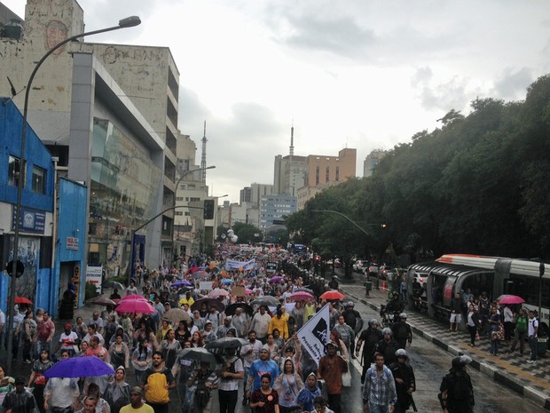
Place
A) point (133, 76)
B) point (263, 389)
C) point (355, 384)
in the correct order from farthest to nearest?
1. point (133, 76)
2. point (355, 384)
3. point (263, 389)

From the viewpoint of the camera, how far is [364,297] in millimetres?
42094

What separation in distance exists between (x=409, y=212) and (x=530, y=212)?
76.7 feet

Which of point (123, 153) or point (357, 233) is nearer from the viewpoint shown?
point (123, 153)

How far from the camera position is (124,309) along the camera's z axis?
1488 centimetres

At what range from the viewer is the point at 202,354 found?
32.0 ft

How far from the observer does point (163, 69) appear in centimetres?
5988

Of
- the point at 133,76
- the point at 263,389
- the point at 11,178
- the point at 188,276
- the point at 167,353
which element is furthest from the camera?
the point at 133,76

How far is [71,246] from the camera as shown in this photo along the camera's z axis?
28.3 meters

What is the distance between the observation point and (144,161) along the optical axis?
49125mm

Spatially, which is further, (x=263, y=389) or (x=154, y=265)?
(x=154, y=265)

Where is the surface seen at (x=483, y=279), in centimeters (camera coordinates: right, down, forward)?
(886, 310, 2788)

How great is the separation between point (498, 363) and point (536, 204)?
14651mm

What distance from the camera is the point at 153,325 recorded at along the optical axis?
623 inches

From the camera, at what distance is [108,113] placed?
40719mm

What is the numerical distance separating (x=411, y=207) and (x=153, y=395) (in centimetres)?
4699

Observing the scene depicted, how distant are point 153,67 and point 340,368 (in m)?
52.8

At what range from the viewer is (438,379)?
1636cm

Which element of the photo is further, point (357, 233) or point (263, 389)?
point (357, 233)

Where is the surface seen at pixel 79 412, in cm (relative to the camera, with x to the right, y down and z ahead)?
(-247, 260, 825)

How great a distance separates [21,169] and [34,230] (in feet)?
27.8

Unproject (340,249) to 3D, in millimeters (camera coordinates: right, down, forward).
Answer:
(6060, 3958, 60812)

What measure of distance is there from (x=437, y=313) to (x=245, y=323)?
703 inches
